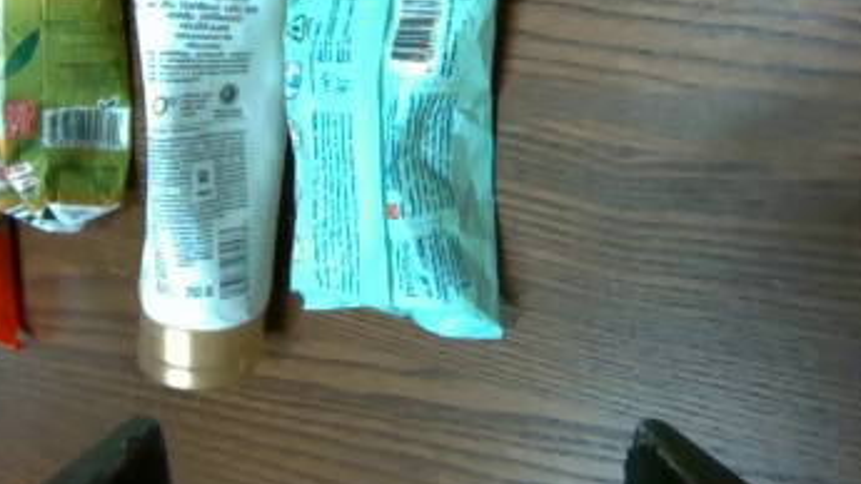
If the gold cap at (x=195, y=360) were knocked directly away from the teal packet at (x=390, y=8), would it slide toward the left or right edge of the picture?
left

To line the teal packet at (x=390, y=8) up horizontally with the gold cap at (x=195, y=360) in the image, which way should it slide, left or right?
left

